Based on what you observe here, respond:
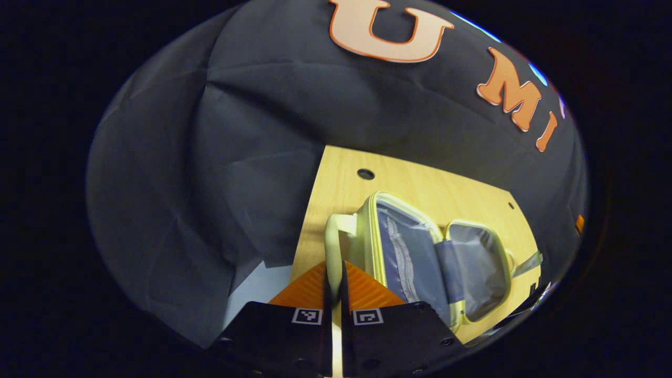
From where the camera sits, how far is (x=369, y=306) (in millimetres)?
73

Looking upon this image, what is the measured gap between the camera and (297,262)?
0.945 feet

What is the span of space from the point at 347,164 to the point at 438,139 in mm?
369

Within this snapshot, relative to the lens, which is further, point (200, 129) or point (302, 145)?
point (302, 145)

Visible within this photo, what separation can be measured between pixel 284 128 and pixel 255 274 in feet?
3.37

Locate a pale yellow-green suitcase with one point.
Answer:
[409, 252]

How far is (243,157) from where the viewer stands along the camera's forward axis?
0.54 meters

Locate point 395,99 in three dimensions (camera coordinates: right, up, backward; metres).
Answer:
(0.188, 0.330, -0.429)

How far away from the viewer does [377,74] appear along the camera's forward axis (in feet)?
1.20

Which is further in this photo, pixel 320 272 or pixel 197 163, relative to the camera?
pixel 197 163

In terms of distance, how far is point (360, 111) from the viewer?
1.578ft

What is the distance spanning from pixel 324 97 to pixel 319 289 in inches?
21.32

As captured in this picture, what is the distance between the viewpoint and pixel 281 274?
960 mm

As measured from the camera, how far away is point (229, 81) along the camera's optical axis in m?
0.33

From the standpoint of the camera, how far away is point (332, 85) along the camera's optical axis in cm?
41.2

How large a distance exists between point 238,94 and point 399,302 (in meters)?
0.63

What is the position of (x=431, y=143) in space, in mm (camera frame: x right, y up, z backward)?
(365, 211, -539)

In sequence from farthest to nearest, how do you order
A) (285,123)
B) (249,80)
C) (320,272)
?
(285,123) > (249,80) > (320,272)

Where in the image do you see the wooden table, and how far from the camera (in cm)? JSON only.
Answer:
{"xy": [419, 184], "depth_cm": 56.1}
